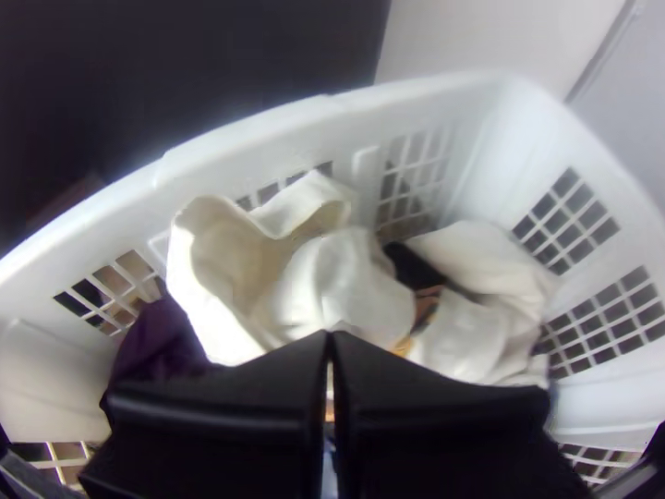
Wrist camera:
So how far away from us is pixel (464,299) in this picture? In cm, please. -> 26.7 cm.
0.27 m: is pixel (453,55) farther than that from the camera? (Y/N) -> Y.
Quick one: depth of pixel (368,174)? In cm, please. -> 24.7 cm.
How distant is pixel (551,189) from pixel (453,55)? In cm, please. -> 55.3 cm.
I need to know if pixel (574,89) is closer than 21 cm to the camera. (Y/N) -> N.
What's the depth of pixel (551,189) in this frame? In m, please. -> 0.264 m.
